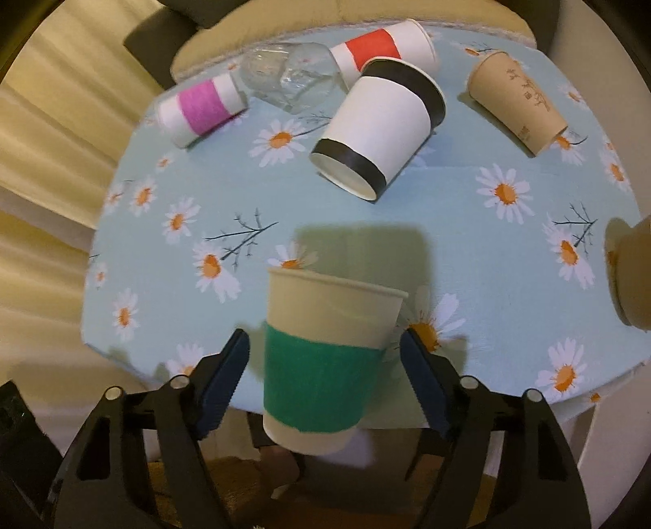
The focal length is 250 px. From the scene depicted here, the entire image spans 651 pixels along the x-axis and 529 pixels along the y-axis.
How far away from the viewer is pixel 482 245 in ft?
0.49

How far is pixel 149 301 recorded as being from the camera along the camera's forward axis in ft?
0.70

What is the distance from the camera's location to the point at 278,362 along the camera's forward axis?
0.10m

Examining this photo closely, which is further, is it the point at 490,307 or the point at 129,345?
the point at 129,345

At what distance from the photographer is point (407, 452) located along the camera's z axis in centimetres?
46.4

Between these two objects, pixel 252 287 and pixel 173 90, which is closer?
pixel 252 287

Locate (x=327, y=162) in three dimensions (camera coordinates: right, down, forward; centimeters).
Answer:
(0.3, -6.9, 14.9)

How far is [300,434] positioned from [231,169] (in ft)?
0.75

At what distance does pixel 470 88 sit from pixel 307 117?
0.16 metres

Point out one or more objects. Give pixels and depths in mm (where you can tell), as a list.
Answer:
- beige mug (632, 272)
- black-banded cup (378, 126): 129 mm
- red-banded cup (382, 51)
- daisy tablecloth (467, 212): 158 mm
- brown cup (517, 101)
- pink-banded cup (202, 108): 203 mm

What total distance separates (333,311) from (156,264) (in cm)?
22.1

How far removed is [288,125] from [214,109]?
89mm

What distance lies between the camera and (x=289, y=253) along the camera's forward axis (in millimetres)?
185

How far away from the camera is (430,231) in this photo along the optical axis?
0.16 meters

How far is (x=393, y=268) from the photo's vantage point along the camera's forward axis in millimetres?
164

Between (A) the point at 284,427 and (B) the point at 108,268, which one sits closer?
(A) the point at 284,427

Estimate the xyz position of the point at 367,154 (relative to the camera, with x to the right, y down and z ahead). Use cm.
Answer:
(2.6, -6.7, 13.2)

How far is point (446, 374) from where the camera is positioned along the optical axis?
7.8 centimetres
